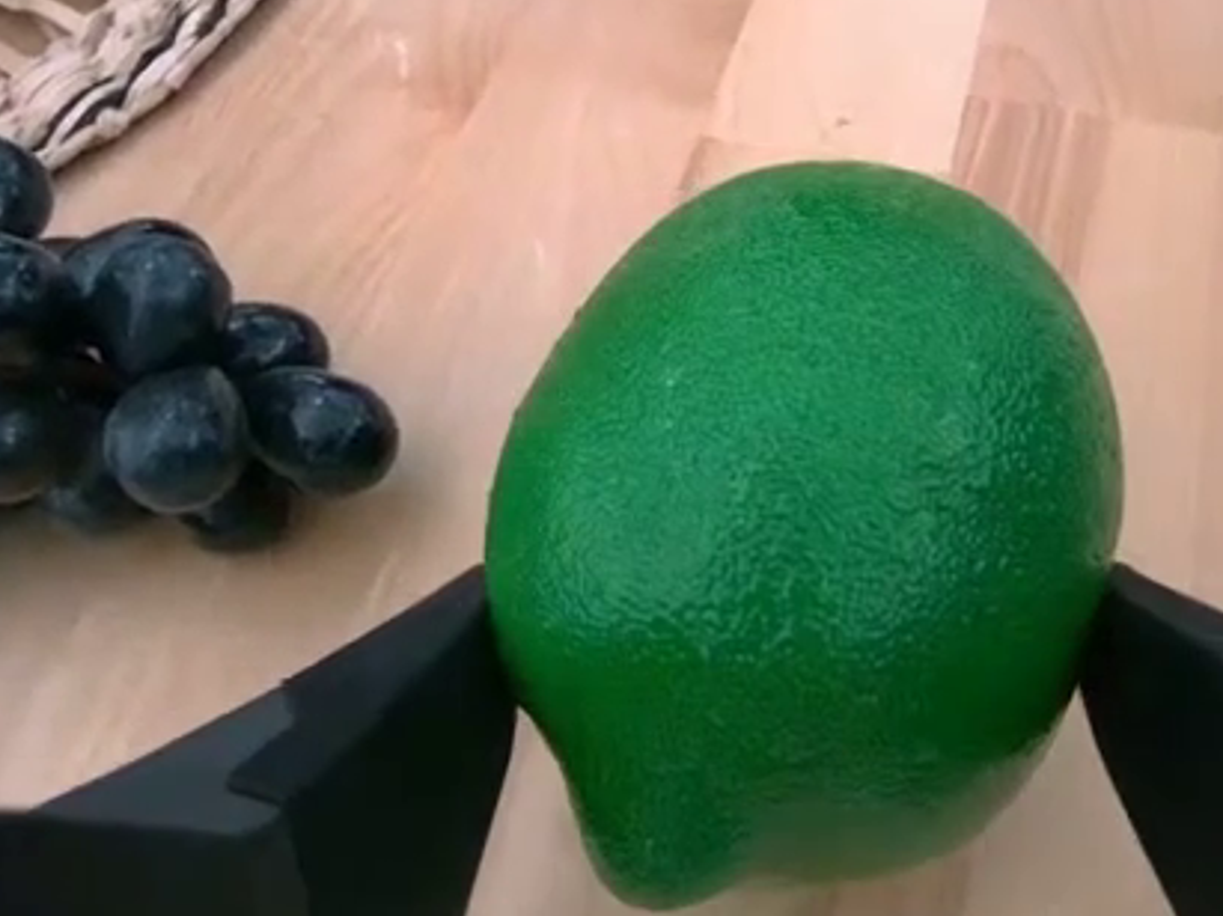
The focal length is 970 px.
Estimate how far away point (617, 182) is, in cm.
17.8
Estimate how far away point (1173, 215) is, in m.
0.166
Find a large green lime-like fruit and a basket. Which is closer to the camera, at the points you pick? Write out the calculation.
Large green lime-like fruit: pixel (807, 501), depth ≈ 7.9 cm
Basket: pixel (16, 22), depth ≈ 20.5 cm
Comparison: 7.9 < 20.5
Closer: large green lime-like fruit
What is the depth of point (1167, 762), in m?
0.086
